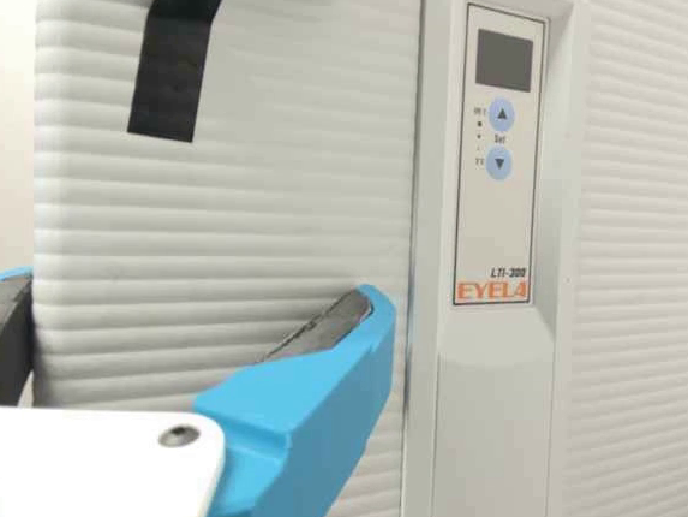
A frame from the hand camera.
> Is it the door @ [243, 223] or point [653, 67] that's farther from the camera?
That would be point [653, 67].
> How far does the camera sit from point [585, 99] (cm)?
Estimated at 15.8 centimeters.
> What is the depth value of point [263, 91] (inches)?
About 4.7 inches from the camera.
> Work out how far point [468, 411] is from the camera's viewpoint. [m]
0.154 meters, roughly.
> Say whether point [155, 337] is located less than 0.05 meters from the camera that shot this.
nope
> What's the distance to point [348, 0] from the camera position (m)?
Roughly 0.127 meters.
